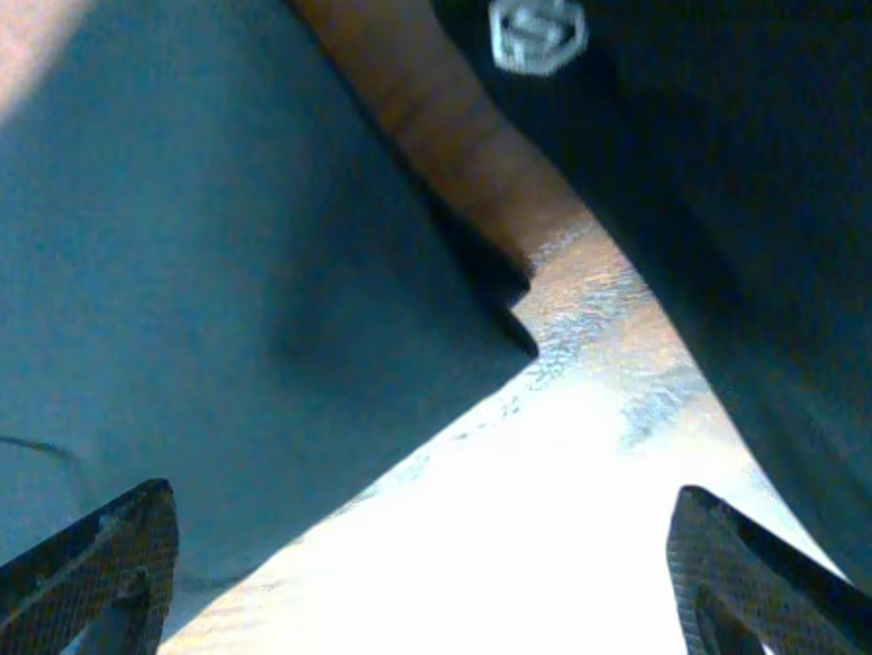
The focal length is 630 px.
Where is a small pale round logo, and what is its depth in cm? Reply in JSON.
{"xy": [538, 32], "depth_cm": 10.9}
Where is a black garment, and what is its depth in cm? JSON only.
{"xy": [789, 127], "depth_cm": 9.8}
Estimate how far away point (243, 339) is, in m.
0.159
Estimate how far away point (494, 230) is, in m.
0.133
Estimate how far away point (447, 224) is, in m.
0.136
